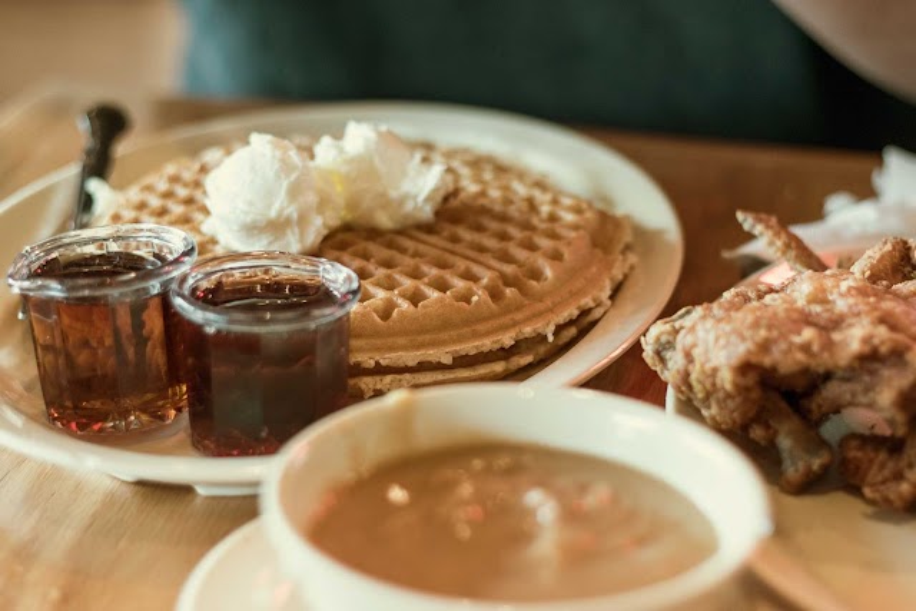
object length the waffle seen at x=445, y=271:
18.5 centimetres.
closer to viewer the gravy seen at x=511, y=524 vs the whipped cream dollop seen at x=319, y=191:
The gravy.
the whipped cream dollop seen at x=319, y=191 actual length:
8.5 centimetres.
